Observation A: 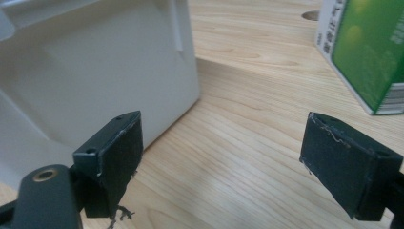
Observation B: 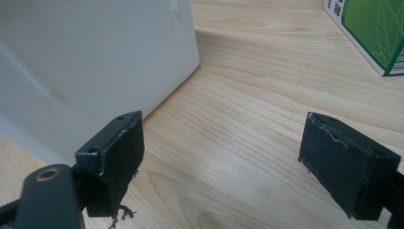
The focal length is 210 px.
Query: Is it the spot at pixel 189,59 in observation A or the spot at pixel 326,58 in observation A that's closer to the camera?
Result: Should be the spot at pixel 189,59 in observation A.
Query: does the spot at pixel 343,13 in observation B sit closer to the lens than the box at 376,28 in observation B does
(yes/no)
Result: No
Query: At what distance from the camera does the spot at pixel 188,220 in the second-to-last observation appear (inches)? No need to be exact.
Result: I'd say 5 inches.
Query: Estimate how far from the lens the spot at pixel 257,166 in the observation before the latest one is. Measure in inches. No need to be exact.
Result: Around 6 inches.
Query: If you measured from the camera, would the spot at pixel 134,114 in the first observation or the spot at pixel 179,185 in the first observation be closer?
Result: The spot at pixel 134,114 in the first observation is nearer the lens.
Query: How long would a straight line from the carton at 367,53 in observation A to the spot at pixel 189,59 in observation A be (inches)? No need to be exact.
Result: Just about 6 inches.
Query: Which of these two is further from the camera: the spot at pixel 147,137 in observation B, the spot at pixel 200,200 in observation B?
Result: Probably the spot at pixel 147,137 in observation B.
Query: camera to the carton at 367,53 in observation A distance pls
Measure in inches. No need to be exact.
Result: I'd estimate 7 inches.
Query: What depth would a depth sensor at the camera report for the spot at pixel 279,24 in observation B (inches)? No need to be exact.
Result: Estimated at 10 inches.
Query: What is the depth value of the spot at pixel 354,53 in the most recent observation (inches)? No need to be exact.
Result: Approximately 8 inches.
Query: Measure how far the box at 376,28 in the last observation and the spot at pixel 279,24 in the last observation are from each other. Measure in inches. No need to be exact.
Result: Roughly 4 inches.
